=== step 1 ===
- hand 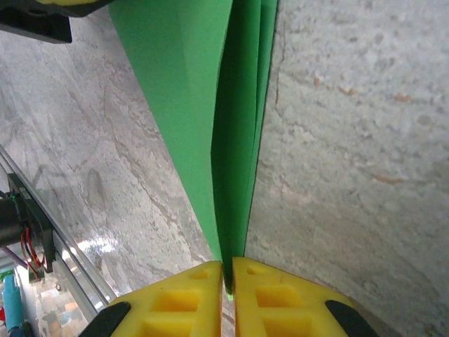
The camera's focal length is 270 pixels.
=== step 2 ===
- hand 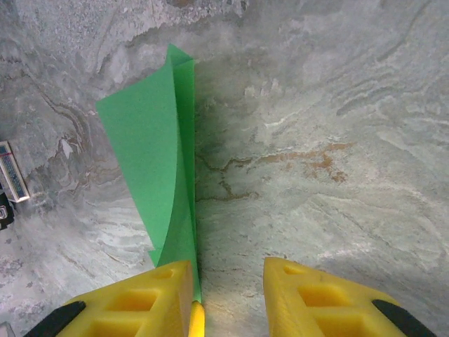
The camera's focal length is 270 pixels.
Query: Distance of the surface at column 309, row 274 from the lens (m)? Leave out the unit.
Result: 0.076
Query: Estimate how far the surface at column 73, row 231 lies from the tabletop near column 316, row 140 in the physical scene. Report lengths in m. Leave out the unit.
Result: 0.322
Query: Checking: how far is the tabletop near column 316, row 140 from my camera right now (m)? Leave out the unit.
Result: 0.098
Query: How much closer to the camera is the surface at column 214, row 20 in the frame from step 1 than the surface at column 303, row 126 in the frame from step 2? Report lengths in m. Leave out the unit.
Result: 0.023
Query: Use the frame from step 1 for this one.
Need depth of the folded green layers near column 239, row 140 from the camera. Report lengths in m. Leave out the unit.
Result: 0.080
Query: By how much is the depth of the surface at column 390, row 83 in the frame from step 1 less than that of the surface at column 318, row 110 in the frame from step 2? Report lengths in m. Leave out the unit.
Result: 0.039
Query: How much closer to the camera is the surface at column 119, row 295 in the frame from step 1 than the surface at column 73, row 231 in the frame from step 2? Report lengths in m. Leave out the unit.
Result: 0.135
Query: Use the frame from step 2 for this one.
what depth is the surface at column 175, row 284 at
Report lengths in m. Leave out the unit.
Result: 0.072
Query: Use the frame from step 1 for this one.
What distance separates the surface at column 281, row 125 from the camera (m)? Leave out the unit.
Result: 0.074
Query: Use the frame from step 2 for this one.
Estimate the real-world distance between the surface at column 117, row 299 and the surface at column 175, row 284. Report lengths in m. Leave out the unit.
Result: 0.015
